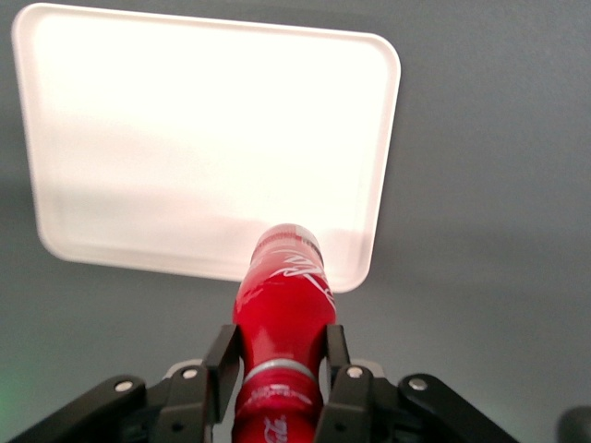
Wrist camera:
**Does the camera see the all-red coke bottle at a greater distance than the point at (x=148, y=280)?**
no

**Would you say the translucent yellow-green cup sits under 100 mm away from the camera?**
not in this picture

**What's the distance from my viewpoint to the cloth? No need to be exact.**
no cloth in this image

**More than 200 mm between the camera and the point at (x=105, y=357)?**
yes

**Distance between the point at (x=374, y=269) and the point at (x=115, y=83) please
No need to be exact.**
341 mm

